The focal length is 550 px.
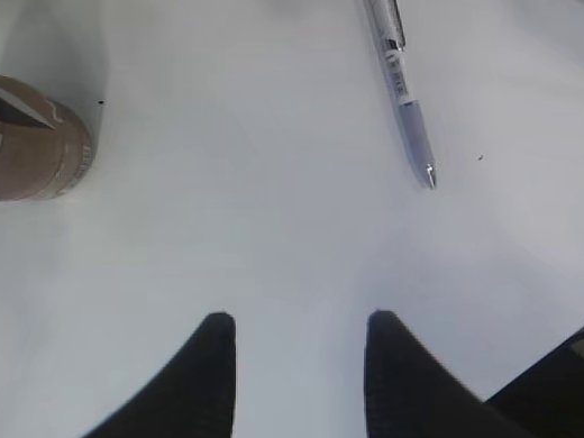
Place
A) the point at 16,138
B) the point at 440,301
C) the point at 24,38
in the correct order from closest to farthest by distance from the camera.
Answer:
the point at 16,138 < the point at 24,38 < the point at 440,301

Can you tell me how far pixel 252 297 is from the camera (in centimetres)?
34.1

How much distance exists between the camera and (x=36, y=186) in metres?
0.26

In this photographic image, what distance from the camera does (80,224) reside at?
1.077 feet

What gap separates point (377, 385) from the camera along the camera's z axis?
0.11 metres

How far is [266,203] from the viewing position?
339mm

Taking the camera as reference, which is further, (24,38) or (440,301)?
(440,301)

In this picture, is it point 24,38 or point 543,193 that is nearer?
point 24,38

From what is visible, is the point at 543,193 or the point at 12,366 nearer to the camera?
the point at 12,366

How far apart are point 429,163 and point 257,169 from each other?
0.347 ft

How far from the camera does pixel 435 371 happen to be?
0.305 feet

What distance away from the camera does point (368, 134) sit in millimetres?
343

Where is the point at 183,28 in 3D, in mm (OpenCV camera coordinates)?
(-65, -114, 328)

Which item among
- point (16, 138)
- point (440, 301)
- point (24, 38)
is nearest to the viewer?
point (16, 138)

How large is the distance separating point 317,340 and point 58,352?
155 millimetres

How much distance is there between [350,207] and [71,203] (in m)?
0.17

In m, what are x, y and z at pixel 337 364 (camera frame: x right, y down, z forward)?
(0.028, 0.091, 0.349)

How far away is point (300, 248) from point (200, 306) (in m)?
0.07

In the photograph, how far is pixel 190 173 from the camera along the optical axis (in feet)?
1.09

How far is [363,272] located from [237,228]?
8.3 centimetres

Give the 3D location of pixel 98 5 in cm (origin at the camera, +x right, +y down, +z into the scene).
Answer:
(-11.3, -12.5, 32.2)

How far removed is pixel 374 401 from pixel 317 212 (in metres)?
0.24

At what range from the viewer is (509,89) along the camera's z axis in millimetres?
351
